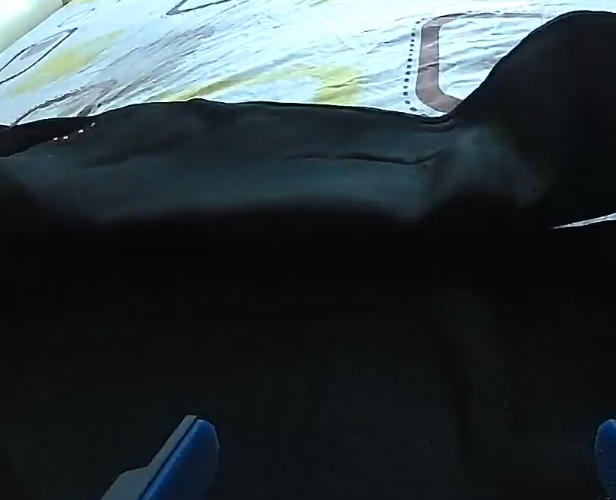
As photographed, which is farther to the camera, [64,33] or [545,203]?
[64,33]

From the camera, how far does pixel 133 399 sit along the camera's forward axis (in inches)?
8.00

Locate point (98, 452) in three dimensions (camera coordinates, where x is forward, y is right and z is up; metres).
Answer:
(0.188, -0.102, -0.089)

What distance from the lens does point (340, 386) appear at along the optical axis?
18.4 cm

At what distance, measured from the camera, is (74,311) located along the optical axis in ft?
0.821

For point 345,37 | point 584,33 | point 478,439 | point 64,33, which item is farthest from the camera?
point 64,33

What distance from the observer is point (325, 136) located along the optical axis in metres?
0.286

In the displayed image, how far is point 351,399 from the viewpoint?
0.586ft

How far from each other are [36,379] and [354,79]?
0.327 m

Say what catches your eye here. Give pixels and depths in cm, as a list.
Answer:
- pants [326,274]: 22.5 cm

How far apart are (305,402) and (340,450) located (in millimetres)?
26

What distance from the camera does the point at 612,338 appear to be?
16.5 cm

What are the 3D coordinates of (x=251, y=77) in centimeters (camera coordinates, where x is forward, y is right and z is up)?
(43.3, -5.9, 16.6)

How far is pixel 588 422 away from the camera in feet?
0.473

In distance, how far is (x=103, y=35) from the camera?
0.795 m

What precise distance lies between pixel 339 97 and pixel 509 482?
0.307 meters

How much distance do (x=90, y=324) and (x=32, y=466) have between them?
0.085 meters

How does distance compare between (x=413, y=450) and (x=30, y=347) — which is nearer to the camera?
(x=413, y=450)
